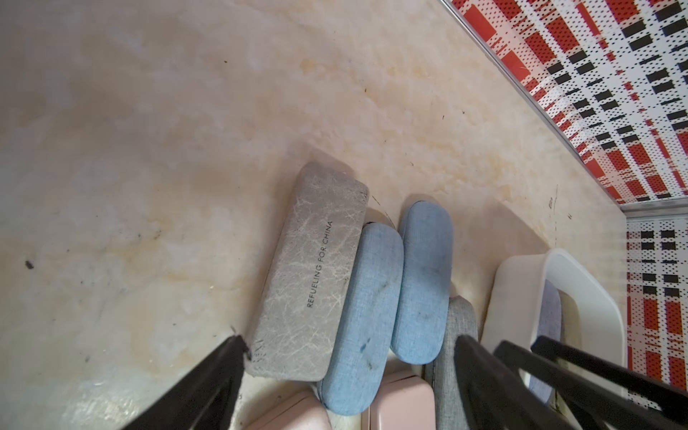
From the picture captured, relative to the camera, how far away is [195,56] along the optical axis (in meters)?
0.199

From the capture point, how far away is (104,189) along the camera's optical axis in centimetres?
16.4

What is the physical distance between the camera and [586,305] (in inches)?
15.95

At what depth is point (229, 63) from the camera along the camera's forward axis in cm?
21.1

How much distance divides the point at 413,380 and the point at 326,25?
35.9 cm

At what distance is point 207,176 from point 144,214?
48mm

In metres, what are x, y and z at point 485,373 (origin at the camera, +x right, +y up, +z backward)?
(0.042, -0.046, -0.073)

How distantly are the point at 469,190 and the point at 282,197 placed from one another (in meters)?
0.267

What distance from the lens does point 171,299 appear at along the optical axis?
0.175 meters

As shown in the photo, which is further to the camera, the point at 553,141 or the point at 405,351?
the point at 553,141

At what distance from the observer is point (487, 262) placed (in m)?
0.348

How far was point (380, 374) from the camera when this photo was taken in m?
0.223

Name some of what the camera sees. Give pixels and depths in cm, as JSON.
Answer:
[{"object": "flat grey case", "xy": [308, 283], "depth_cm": 18.9}]

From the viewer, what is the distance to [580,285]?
0.368 m

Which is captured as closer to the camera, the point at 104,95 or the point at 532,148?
the point at 104,95

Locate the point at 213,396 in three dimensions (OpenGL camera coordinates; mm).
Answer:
(-42, -54, -76)

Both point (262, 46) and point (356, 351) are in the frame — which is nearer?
point (356, 351)

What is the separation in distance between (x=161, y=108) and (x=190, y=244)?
10.0 cm
